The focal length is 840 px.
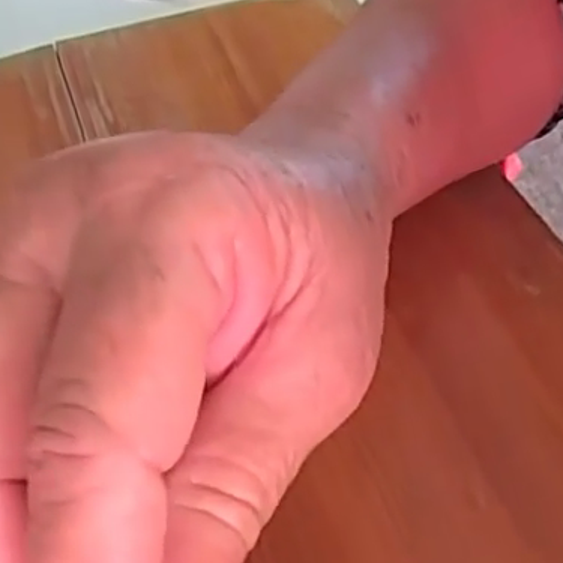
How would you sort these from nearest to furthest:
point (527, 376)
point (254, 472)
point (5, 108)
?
point (254, 472), point (527, 376), point (5, 108)

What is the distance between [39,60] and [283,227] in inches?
11.12

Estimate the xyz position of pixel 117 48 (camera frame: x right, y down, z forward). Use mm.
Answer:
(-74, -105, 380)

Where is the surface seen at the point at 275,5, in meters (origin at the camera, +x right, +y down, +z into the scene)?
(-0.004, -0.130, 0.404)

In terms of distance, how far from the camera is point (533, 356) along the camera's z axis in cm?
26.2

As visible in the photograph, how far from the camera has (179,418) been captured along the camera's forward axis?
0.367ft

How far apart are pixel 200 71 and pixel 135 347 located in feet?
0.91

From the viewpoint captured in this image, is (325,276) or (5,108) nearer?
(325,276)

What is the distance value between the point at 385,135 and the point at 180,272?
4.10 inches

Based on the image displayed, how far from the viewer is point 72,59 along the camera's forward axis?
372 millimetres

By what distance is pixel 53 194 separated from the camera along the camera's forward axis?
13.0cm

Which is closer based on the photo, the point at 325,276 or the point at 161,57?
the point at 325,276

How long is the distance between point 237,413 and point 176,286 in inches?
1.17

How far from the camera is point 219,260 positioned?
0.406 ft

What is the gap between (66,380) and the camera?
109mm

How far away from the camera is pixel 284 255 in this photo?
137mm

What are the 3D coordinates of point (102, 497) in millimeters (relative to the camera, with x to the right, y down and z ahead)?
(-23, 27, 104)

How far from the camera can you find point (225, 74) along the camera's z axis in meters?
0.37

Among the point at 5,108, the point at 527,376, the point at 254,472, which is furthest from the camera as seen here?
the point at 5,108

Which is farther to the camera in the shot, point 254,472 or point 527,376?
point 527,376

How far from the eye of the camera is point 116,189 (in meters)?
0.12

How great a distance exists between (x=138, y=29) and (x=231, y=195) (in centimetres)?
29.1
